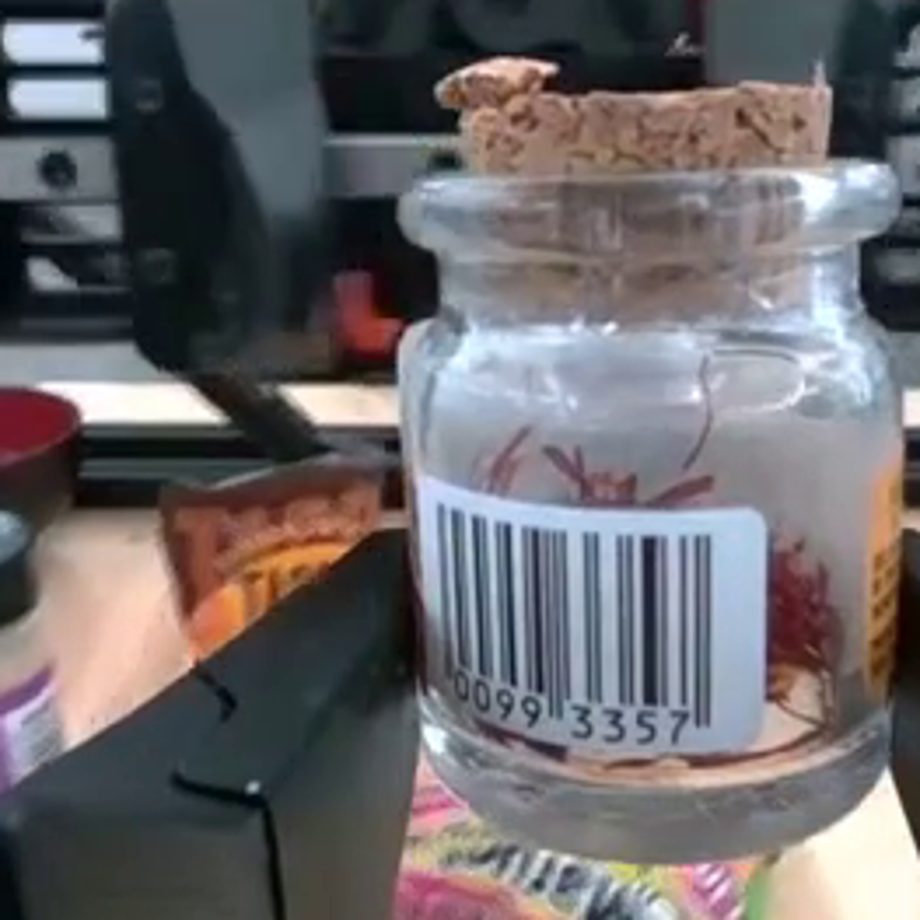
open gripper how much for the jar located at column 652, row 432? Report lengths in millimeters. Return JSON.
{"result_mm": 37}
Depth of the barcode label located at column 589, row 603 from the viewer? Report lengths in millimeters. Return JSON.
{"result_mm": 80}
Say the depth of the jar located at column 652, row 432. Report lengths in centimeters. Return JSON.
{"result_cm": 7.8}
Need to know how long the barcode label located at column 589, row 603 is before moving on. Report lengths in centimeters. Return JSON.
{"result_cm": 2.6}
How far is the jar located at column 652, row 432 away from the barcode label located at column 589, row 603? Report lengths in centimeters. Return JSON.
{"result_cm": 1.3}
